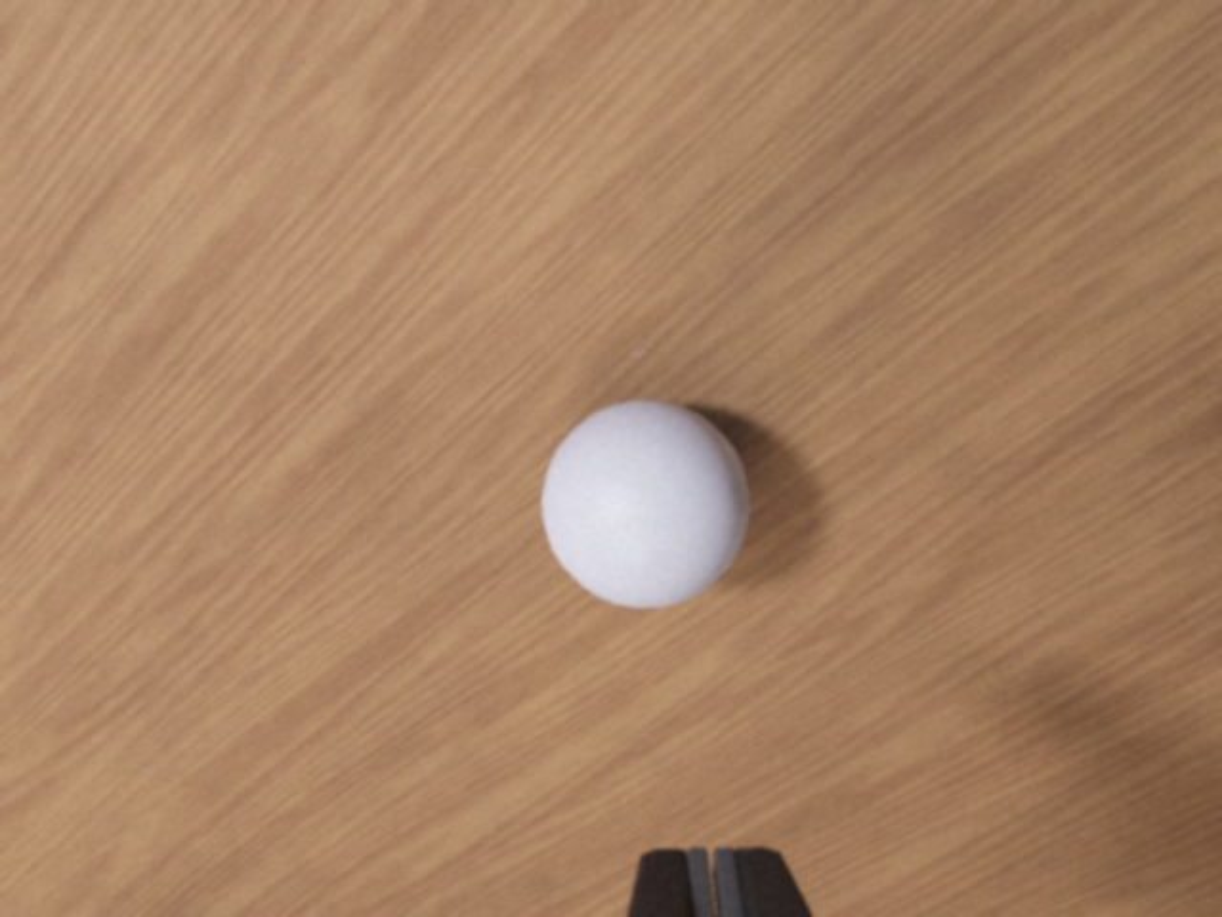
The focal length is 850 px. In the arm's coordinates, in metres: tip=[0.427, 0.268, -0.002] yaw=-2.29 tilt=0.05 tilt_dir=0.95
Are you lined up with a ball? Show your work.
Ball: pixel (646, 503)
Where the gripper would land: (688, 564)
Offset right in the picture ≈ -0.008 m
Offset up in the picture ≈ 0.012 m
Picture right, in the arm's axes = (cos(yaw), sin(yaw)) = (cos(-2.29), sin(-2.29)) = (-0.659, -0.752)
Picture up, in the arm's axes = (-sin(yaw), cos(yaw)) = (0.752, -0.659)
Move = offset right × picture right + offset up × picture up = -0.008 × (-0.659, -0.752) + 0.012 × (0.752, -0.659) = (0.014, -0.002) m
Target = tip + move = (0.427, 0.268) + (0.014, -0.002) = (0.441, 0.266) m
Length of the move = √(0.014² + (-0.002)²) = 0.014 m
Lined up (within 0.02 m)? 0.014 < 0.02, so yes
